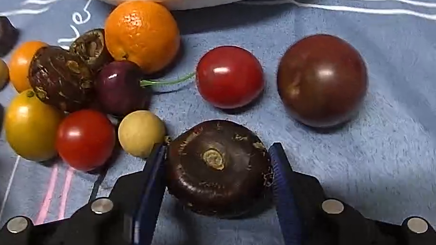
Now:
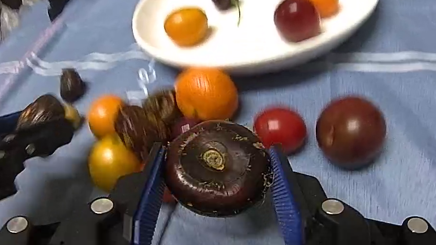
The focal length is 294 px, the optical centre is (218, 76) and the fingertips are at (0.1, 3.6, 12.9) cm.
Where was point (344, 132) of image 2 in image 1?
[314, 85]
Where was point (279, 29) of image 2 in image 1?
out of view
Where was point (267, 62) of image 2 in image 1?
out of view
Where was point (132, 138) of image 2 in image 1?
[45, 89]
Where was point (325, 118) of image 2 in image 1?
[289, 66]
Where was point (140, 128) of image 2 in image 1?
[55, 76]
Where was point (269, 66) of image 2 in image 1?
out of view
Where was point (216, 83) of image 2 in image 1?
[152, 18]
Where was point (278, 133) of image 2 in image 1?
[228, 80]
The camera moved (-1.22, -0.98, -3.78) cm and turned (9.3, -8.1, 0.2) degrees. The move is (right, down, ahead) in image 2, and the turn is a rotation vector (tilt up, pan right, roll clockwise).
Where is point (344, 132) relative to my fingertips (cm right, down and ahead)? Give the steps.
In image 1: (314, 85)
Lens distortion: too large to triangulate
Estimated depth ≈ 14.1 cm
Right of the camera ≈ 6.6 cm
Down from the camera ≈ 2.9 cm
From the fingertips = (right, down, depth) − fingertips = (6.6, 2.9, 14.1) − (0.1, 3.6, 12.9) = (6.5, -0.7, 1.2) cm
Between the fingers? no
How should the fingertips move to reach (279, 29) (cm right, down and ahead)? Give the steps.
In image 1: out of view, so can't triangulate
Estimated depth ≈ 23.2 cm
Right of the camera = (x − centre x) × depth ÷ focal length = (279 − 218) × 23.2 ÷ 294 = 4.8 cm
Down from the camera = (y − centre y) × depth ÷ focal length = (29 − 76) × 23.2 ÷ 294 = -3.7 cm
From the fingertips = (right, down, depth) − fingertips = (4.8, -3.7, 23.2) − (0.1, 3.6, 12.9) = (4.7, -7.3, 10.3) cm
Between the fingers? no
